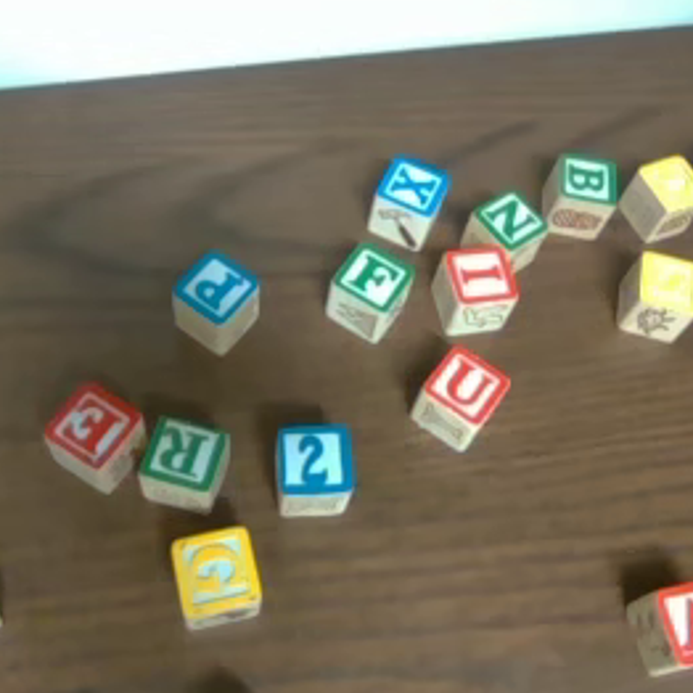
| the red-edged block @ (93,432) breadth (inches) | 1.4 |
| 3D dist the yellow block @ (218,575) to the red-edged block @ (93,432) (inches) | 3.1 |
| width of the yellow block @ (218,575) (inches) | 1.2 |
